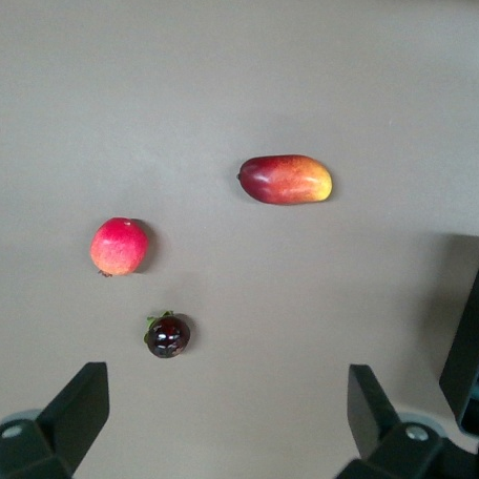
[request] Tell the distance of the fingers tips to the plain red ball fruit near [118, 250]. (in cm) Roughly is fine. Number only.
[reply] 41
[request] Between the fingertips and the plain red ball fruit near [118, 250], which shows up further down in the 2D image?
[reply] the fingertips
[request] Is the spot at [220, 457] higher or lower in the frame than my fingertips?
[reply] lower
